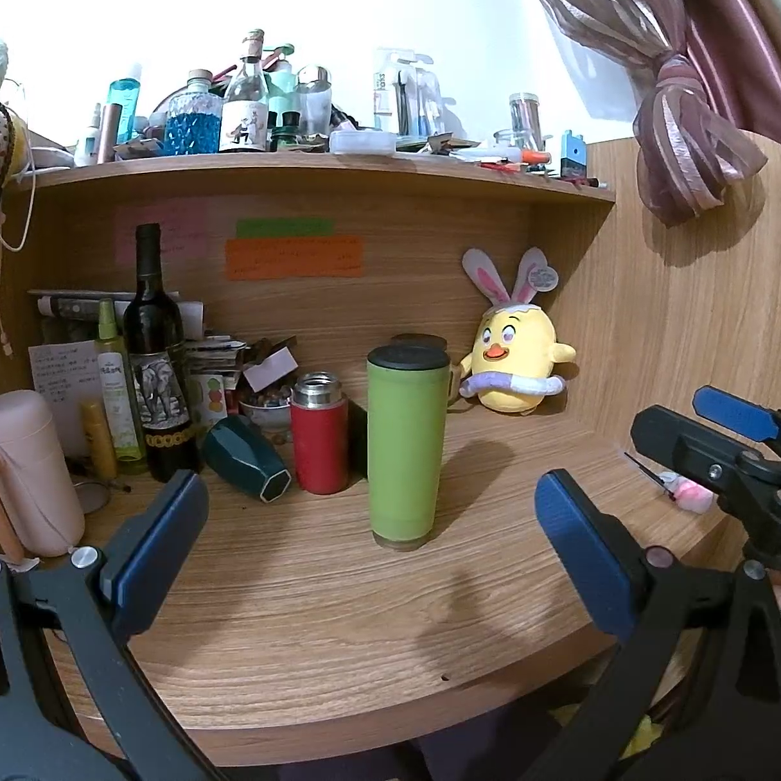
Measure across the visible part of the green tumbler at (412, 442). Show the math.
Physical size ≈ 6.1 cm
Endpoints: (367, 442), (443, 442)
Apparent size = 443 - 367 = 76 px
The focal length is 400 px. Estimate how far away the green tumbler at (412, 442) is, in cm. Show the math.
Depth = focal length * physical size / apparent size = 400 * 6.1 / 76 = 32.1 cm
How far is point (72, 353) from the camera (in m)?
0.366
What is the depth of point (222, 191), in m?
0.474
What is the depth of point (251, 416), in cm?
52.6
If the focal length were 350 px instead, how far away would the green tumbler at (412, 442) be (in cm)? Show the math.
Depth = focal length * physical size / apparent size = 350 * 6.1 / 76 = 28.1 cm
